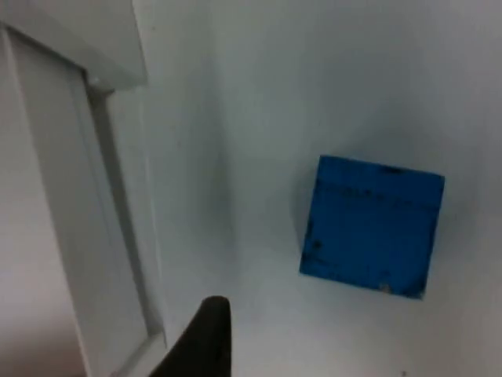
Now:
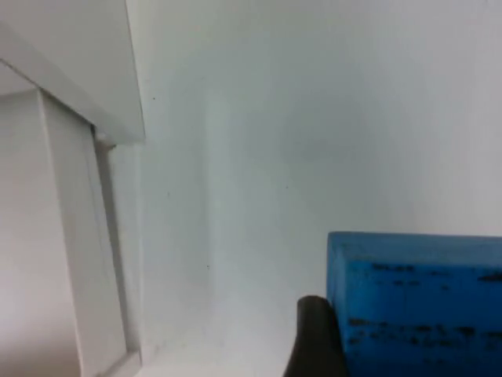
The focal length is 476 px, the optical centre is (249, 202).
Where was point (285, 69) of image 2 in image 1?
out of view
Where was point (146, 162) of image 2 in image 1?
[152, 110]
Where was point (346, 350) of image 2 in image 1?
on the gripper
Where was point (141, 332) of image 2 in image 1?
[163, 309]
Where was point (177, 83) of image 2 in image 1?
[182, 7]
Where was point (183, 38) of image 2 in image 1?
out of view
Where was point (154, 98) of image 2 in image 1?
[154, 29]
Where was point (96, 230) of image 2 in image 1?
[97, 197]
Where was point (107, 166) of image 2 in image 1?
[106, 117]
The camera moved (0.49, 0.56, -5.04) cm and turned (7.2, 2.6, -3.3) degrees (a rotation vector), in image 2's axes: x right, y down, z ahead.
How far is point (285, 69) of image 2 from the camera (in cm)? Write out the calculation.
Same point in image 1: out of view, so can't triangulate
Depth by eye ≈ 31.2 cm
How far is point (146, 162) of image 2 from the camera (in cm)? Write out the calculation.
Same point in image 1: (152, 110)
Lens distortion: small
Without the rotation = (152, 110) rotated by (-7.2, -2.6, 3.3) degrees = (135, 164)
Disparity in x = 135 - 146 = -11 px
Pixels from centre = 135 - 249 = -114 px
Depth = (focal length * move right - pixels from centre * move ahead) / disparity = (476 * 0.49 - (-114) * (-5.04)) / (-11) = (233.24 - 574.56) / (-11) = -341.32 / (-11) = 31.0 cm
